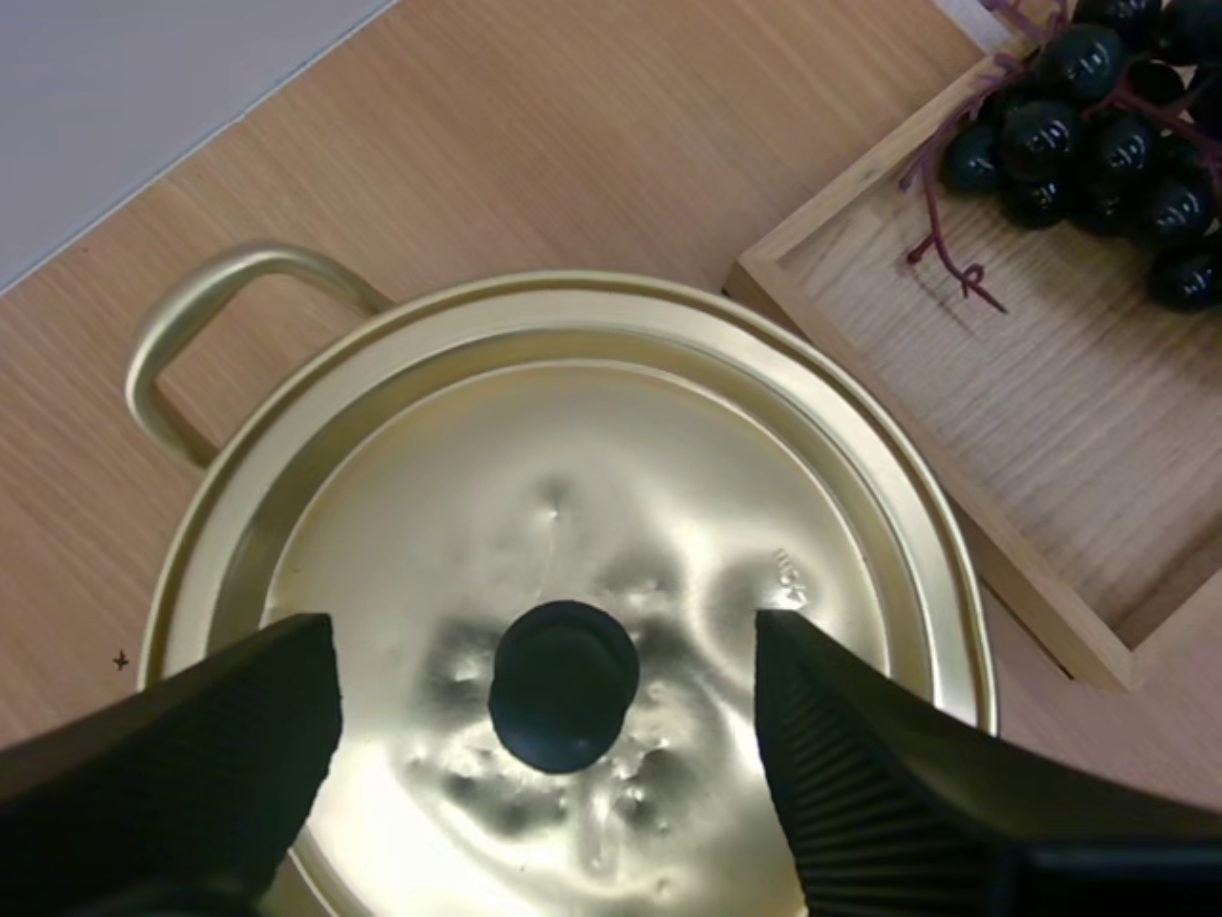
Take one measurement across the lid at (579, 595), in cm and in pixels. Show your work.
True span ≈ 16.6 cm
Edges: (157, 595), (976, 595)
Span in the image = 976 - 157 = 819 px
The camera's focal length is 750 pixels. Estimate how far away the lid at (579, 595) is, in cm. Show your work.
Distance from the camera = focal length × true span / span in the image = 750 × 16.6 / 819 = 15.2 cm
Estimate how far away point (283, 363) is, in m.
0.230
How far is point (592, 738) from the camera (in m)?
0.121
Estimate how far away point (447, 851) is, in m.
0.143
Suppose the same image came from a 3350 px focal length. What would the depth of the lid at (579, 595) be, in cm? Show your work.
Distance from the camera = focal length × true span / span in the image = 3350 × 16.6 / 819 = 67.9 cm
